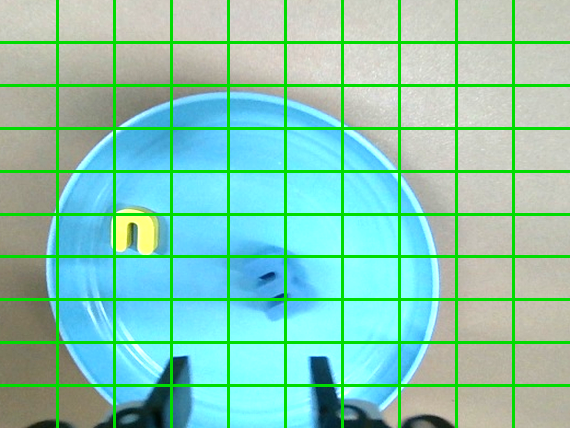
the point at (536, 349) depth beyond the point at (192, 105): 4.5cm
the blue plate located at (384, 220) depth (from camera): 21.5cm
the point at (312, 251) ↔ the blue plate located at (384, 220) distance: 4.1cm
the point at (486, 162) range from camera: 21.3cm
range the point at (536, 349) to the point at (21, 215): 29.8cm
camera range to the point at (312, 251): 22.5cm
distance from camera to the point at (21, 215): 23.2cm
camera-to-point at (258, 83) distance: 20.9cm
